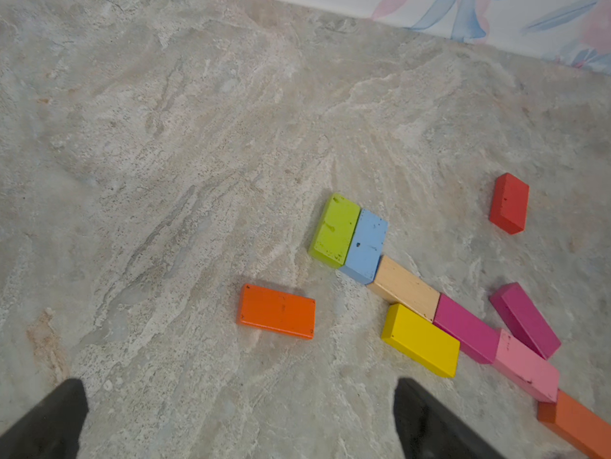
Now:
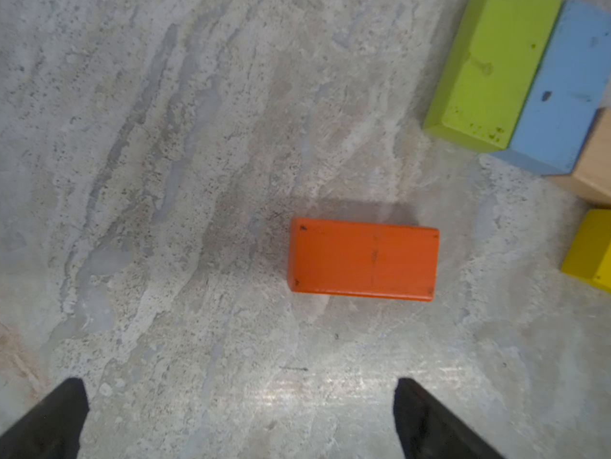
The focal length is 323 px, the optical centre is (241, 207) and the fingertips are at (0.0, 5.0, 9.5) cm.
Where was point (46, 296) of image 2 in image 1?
[86, 313]
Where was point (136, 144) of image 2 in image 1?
[164, 235]
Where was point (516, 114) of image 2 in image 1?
[346, 250]
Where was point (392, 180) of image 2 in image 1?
[293, 276]
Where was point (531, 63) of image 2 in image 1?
[350, 230]
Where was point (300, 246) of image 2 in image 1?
[244, 296]
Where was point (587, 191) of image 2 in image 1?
[383, 293]
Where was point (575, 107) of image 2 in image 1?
[371, 252]
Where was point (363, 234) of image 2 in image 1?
[277, 295]
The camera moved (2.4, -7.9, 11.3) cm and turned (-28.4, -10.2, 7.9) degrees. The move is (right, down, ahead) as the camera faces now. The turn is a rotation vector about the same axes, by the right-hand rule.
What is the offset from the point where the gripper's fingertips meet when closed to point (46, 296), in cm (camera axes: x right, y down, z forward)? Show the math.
In image 1: (86, 313)
Lens distortion: small
Without the rotation = (86, 313) rotated by (28.4, 10.2, -7.9) degrees = (161, 162)
Parallax in y = 162 - 296 = -134 px
Pixels from centre = 162 - 207 = -45 px
Depth = (focal length * move down - pixels from centre * move ahead) / parallax = (323 * (-7.9) - (-45) * 11.3) / (-134) = (-2551.7 - (-508.5)) / (-134) = -2043.2 / (-134) = 15.2 cm
Right of the camera: about -9.1 cm
Down from the camera: about 3.9 cm
Offset = (right, down, depth) - fingertips = (-9.1, 3.9, 15.2) - (0.0, 5.0, 9.5) = (-9.1, -1.1, 5.7) cm
Would the fingertips close on that exact spot? no
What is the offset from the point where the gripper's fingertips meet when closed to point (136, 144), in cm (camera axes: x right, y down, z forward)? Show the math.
In image 1: (164, 235)
Lens distortion: small
Without the rotation = (164, 235) rotated by (28.4, 10.2, -7.9) degrees = (213, 76)
Parallax in x = 213 - 136 = 77 px
Pixels from centre = 213 - 241 = -28 px
Depth = (focal length * move right - pixels from centre * move ahead) / parallax = (323 * 2.4 - (-28) * 11.3) / 77 = (775.2 - (-316.4)) / 77 = 1091.6 / 77 = 14.2 cm
Right of the camera: about -4.6 cm
Down from the camera: about -2.6 cm
Offset = (right, down, depth) - fingertips = (-4.6, -2.6, 14.2) - (0.0, 5.0, 9.5) = (-4.6, -7.6, 4.7) cm
Would the fingertips close on that exact spot? no
